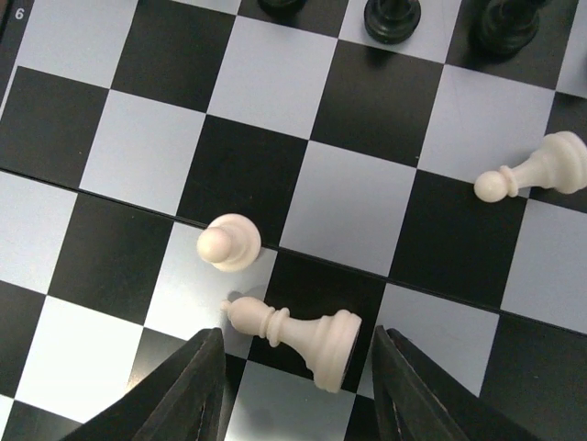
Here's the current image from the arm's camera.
(1) Could you tell me how far apart the white bishop at [298, 333] and pixel [399, 49] really are in millimeters? No need to be exact.
Solution: 85
(2) Depth of pixel [55, 57] from the viewer in millimeters? No need to be exact.
Solution: 111
(3) Along the viewing direction, how far away is pixel [364, 320] in millimeters? No need to be exact.
Solution: 99
(4) depth from camera for the white pawn at [228, 243]
Answer in millimeters. No need to be exact.
Solution: 81
(5) Estimate how far from the lens pixel [304, 20] is. Answer in millimeters. No need to be exact.
Solution: 106
(6) The white bishop at [298, 333] — depth in millimeters? No need to be exact.
Solution: 93
